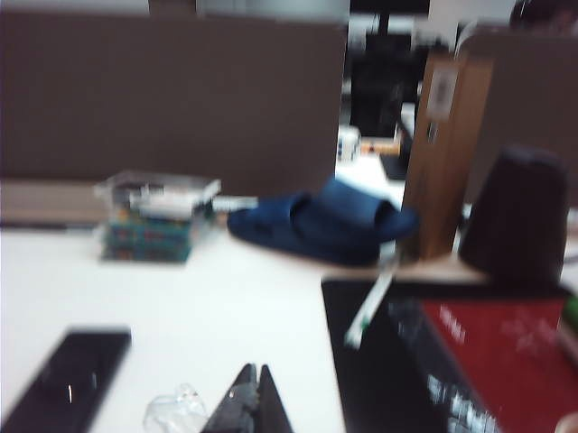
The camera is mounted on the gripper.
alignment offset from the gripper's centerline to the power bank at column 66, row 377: 20.3 centimeters to the left / 24.1 centimeters down
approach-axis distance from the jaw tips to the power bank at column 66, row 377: 17.7 centimeters
